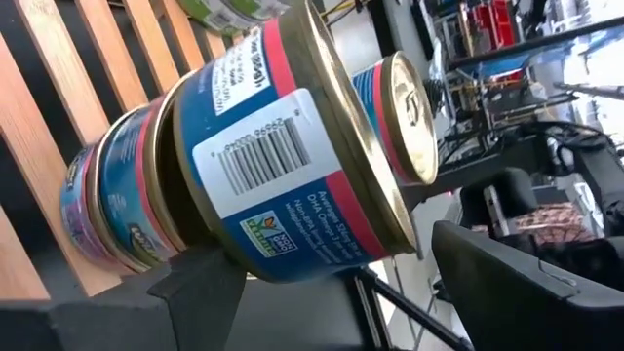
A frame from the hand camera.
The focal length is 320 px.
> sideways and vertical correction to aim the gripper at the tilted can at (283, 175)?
17 mm left / 31 mm up
